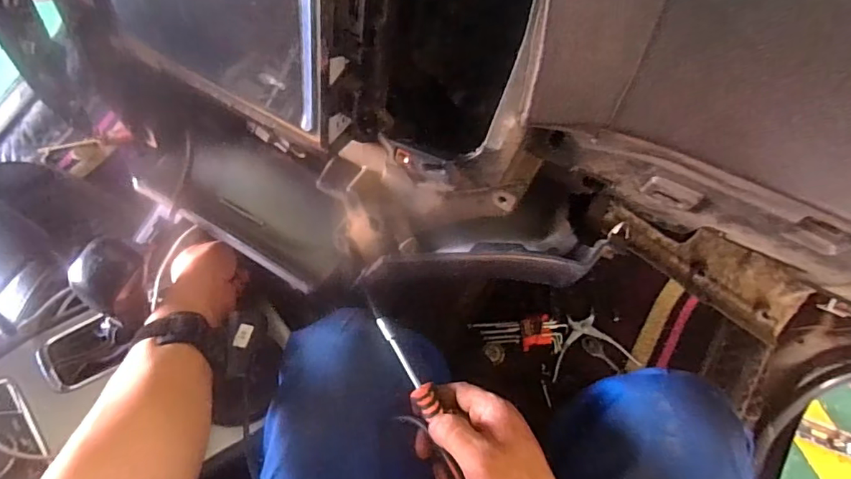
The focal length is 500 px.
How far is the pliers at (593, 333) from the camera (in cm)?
87.8
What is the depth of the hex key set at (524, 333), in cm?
87.1
